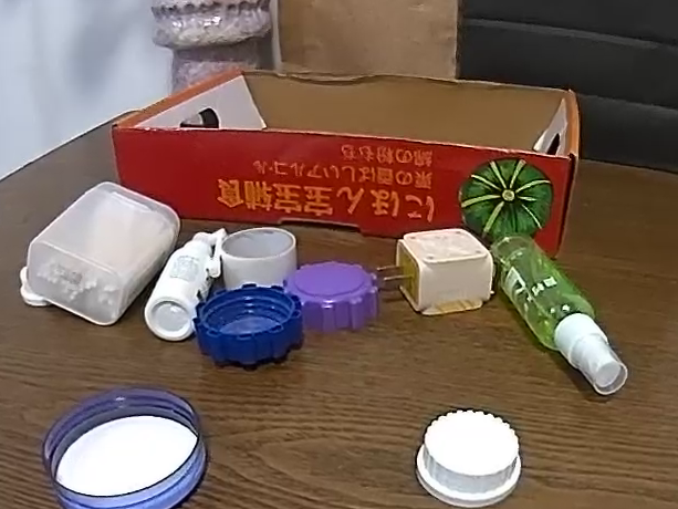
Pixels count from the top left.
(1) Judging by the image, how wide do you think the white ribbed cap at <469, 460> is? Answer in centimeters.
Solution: approximately 3.8 cm
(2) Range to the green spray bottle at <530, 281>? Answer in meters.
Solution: approximately 0.342 m
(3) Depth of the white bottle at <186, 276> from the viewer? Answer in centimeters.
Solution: approximately 34.6 cm
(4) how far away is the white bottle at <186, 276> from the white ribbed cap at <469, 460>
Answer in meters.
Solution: approximately 0.185 m
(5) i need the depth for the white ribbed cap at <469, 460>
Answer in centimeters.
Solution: approximately 24.8 cm
